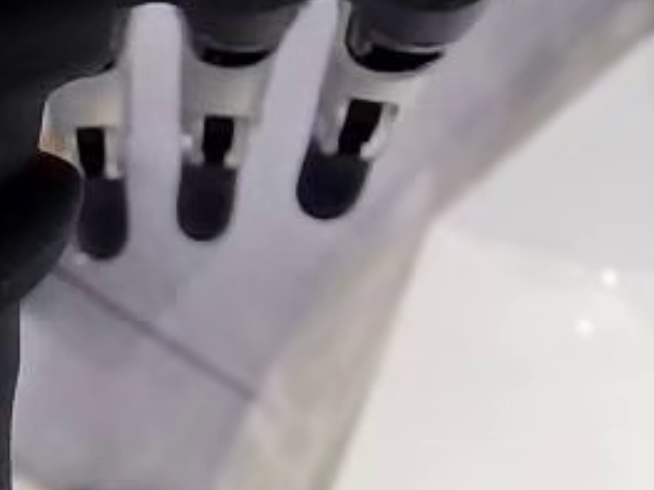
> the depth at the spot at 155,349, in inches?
29.4 in
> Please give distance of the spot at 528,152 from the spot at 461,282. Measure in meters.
0.082 m
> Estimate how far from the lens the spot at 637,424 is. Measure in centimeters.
36.6 cm
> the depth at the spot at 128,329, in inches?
29.2 in
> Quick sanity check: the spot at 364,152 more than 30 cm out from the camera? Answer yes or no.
no
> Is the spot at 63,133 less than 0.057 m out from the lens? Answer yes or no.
no
